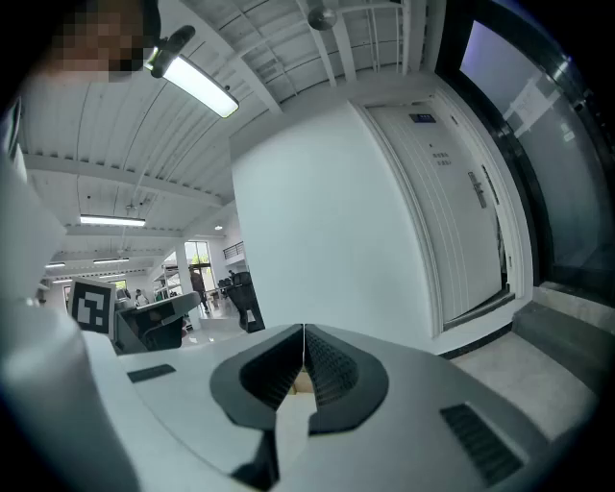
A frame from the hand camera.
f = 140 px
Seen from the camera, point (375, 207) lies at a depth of 100.6cm.
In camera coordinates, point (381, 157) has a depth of 96.3cm.
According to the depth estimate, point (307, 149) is 116.6cm from the camera.
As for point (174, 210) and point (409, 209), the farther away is point (174, 210).
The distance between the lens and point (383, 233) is 99.0cm.
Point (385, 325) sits 98.1cm from the camera.
